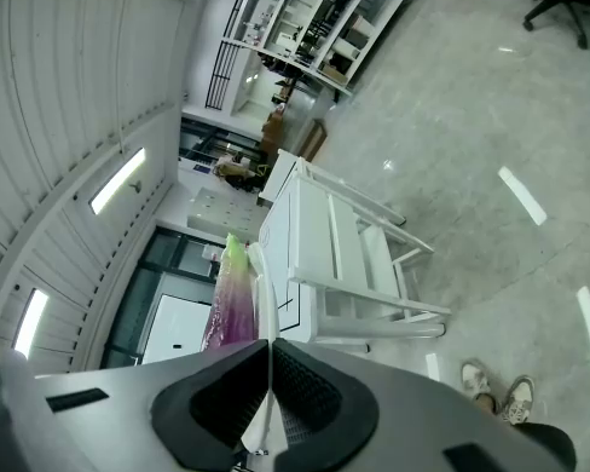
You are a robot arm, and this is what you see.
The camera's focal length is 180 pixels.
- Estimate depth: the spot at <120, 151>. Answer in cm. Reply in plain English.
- The z-distance from the camera to the spot at <120, 151> is 182.1cm.
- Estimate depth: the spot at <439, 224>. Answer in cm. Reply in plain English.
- The z-distance from the camera to the spot at <439, 224> is 87.0cm.
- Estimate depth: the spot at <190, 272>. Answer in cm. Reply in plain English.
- The z-distance from the camera to the spot at <190, 272> is 316.9cm.
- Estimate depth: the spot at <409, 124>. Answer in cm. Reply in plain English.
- The z-distance from the camera to the spot at <409, 124> is 122.1cm.
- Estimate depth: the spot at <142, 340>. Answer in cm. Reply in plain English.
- The z-distance from the camera to the spot at <142, 340> is 212.6cm.
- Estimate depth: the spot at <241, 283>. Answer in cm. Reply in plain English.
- The z-distance from the camera to the spot at <241, 283> is 13.9cm.
